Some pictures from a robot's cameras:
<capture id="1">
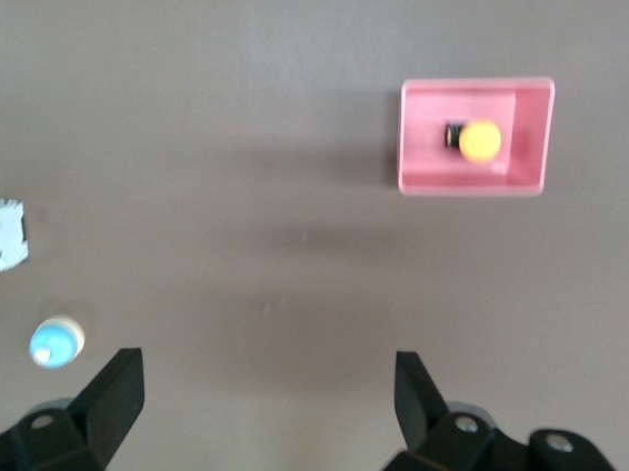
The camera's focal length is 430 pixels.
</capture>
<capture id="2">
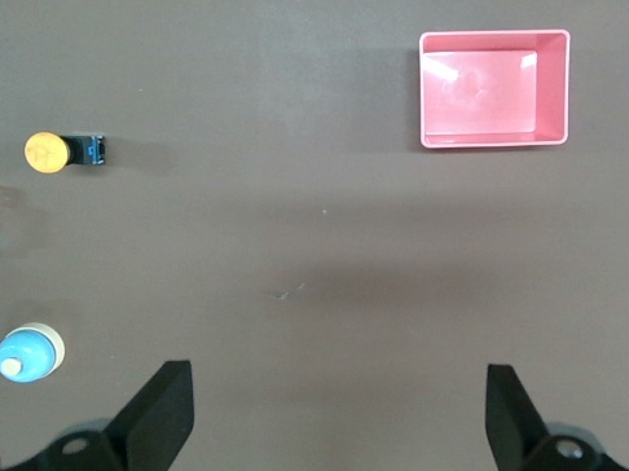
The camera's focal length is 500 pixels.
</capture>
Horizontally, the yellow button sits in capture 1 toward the right.
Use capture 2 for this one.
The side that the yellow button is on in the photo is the left.
